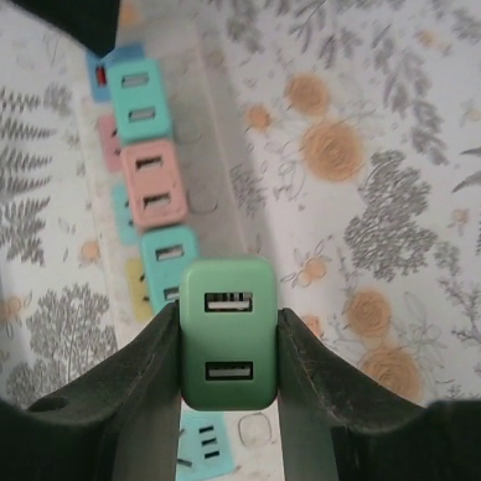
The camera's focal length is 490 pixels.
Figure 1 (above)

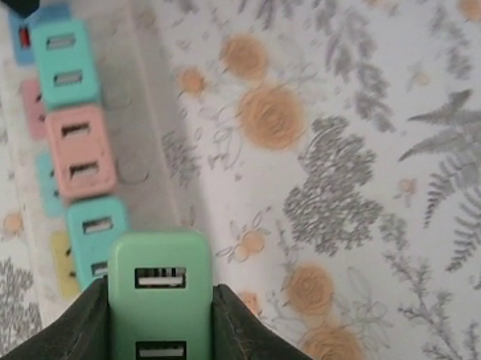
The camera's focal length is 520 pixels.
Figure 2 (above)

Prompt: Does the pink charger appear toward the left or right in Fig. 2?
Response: Left

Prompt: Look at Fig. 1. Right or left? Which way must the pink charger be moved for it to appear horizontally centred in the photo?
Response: Right

